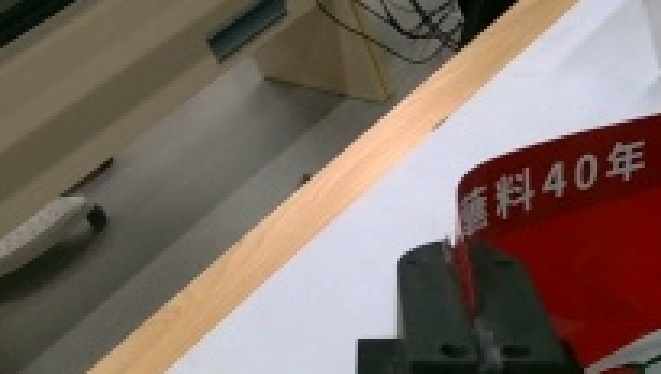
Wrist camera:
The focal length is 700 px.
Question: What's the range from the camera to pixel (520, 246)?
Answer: Roughly 11.7 centimeters.

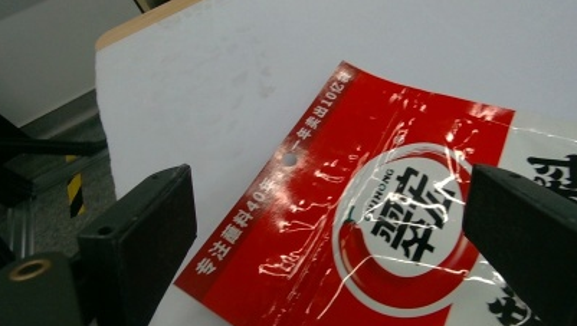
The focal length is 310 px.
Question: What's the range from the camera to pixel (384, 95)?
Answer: Roughly 18.4 centimeters.

